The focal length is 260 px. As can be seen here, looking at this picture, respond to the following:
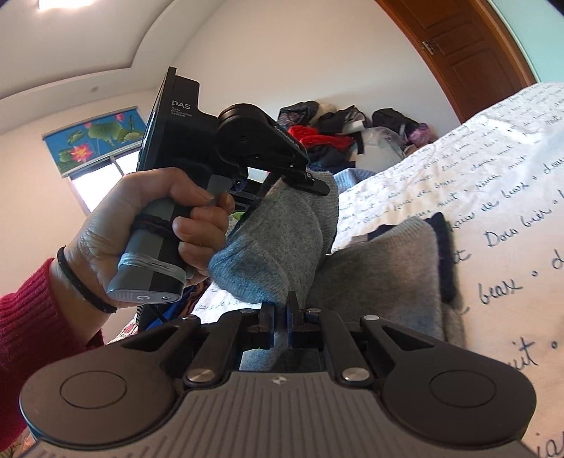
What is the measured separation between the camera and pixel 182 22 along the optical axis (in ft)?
6.69

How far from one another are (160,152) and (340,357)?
15.8 cm

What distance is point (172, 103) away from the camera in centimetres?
15.2

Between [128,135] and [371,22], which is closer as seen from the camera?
[371,22]

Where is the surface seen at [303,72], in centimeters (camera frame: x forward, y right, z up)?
(216.6, 22.9, 154.3)

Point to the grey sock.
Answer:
(278, 239)

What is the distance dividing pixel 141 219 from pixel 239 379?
0.390 feet

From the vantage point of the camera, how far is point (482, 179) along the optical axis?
0.28 meters

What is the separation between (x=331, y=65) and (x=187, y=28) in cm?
171.7

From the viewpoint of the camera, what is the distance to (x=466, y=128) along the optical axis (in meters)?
0.48

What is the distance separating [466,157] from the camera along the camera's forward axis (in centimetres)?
36.9

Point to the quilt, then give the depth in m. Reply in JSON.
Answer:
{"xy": [493, 197], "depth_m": 0.237}

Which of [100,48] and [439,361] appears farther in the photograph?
[100,48]

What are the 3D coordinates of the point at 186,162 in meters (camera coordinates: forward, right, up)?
(0.168, -0.063, 0.050)

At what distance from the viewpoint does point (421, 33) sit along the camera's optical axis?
4.986ft

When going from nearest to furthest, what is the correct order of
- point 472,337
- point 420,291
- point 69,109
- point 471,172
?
point 472,337 < point 420,291 < point 471,172 < point 69,109

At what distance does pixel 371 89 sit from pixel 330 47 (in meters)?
0.55

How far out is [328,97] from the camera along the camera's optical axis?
2.20 metres

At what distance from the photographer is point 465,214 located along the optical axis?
0.26 m
